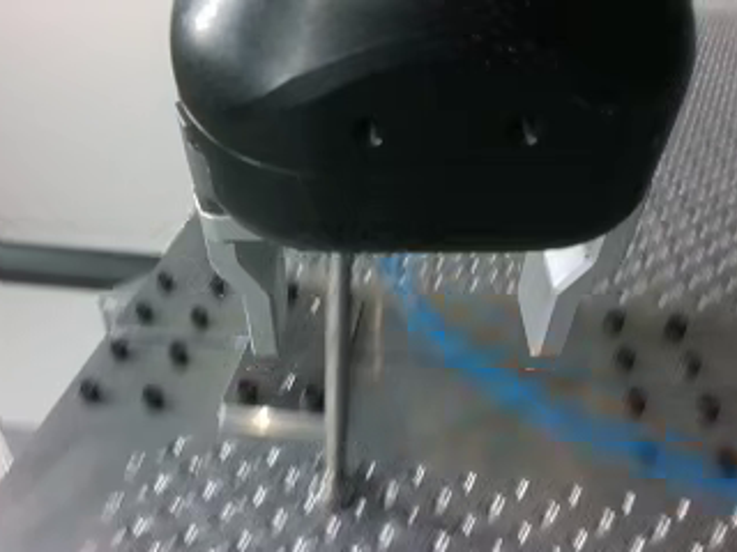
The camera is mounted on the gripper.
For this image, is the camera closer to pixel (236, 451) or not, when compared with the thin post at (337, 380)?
No
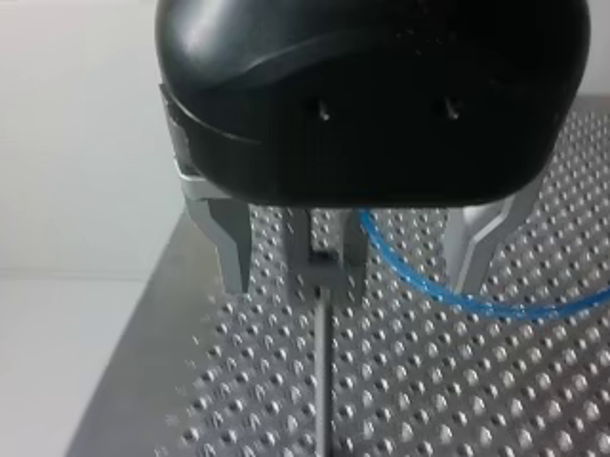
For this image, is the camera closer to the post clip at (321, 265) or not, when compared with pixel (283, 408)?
Yes
